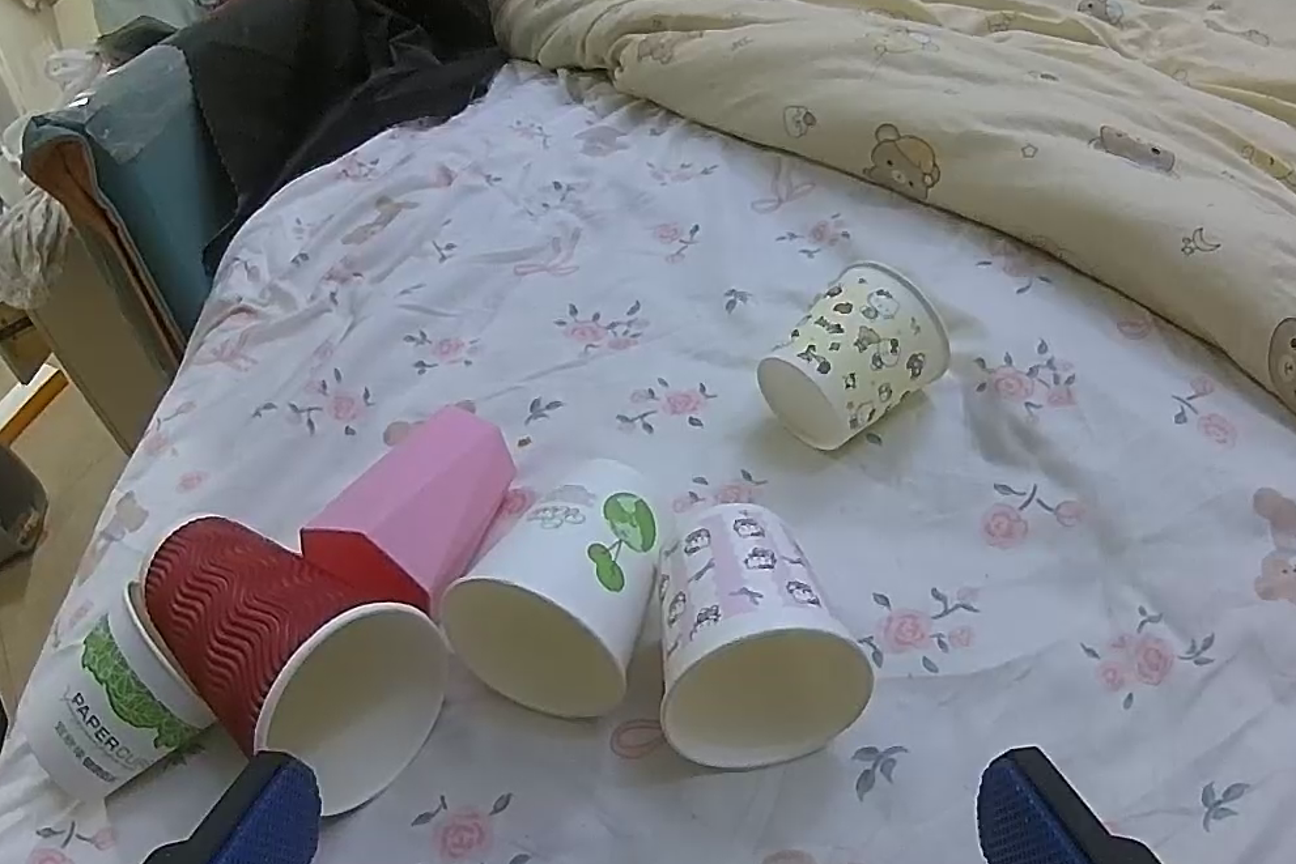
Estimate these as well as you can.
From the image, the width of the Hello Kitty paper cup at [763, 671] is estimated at 5.8 cm.
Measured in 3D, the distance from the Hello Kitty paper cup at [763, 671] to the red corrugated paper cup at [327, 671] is 14.6 cm.
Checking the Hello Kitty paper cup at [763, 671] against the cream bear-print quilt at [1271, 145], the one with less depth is the Hello Kitty paper cup.
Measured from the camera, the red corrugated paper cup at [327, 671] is 25.9 cm away.
